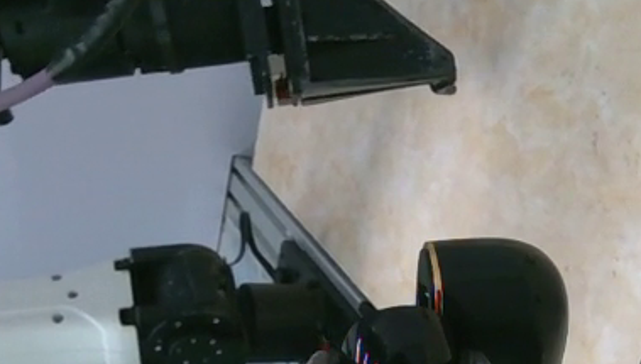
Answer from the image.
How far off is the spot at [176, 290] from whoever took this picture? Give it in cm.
51.3 centimeters.
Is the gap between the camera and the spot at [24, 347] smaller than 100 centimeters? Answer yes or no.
Yes.
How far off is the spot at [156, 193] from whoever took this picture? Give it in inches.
33.0 inches.
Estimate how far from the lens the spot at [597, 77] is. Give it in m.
0.331 meters.
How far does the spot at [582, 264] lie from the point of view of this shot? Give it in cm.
32.8 centimeters.
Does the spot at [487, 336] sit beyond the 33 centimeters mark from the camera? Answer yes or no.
No.
